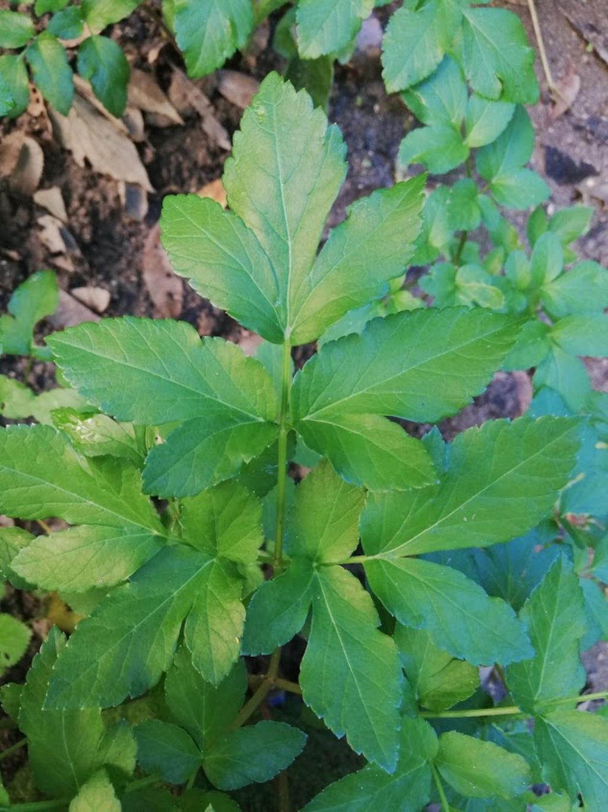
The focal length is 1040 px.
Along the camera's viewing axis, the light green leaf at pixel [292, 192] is 27.8 cm out.
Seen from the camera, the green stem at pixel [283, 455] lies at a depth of 29.3 cm.
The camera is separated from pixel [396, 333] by 27.4 cm.
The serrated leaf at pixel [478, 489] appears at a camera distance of 28.7 cm.
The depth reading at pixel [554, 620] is 30.3 cm.
